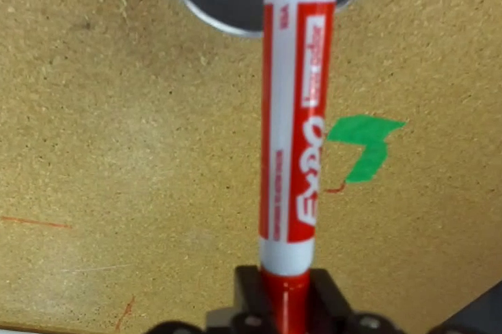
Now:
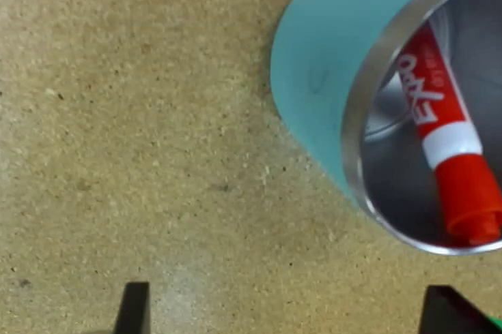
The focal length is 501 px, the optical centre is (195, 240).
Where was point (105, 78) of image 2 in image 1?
out of view
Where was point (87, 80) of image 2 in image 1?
out of view
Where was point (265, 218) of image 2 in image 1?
[134, 51]
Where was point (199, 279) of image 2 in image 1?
[88, 119]
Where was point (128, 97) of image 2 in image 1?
out of view
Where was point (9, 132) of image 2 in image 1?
out of view
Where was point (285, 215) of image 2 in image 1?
[153, 45]
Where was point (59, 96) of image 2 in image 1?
out of view
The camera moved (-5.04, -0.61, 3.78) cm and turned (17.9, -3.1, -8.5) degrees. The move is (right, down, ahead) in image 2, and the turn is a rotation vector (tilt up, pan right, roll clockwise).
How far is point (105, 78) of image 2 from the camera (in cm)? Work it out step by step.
Match in image 1: out of view, so can't triangulate
Depth ≈ 24.1 cm
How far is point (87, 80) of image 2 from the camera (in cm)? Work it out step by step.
Match in image 1: out of view, so can't triangulate
Depth ≈ 24.1 cm
